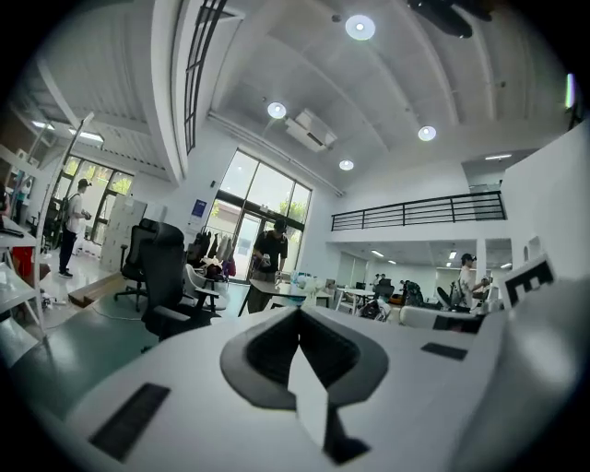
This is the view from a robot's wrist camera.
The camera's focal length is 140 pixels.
Of the surface at 407,135 and the surface at 336,156, nearest the camera position is the surface at 407,135.
From the camera's viewpoint, the closer of the surface at 206,172 and the surface at 363,230 is the surface at 206,172.
The camera's distance to the surface at 333,169 comes out to 6.0 m.
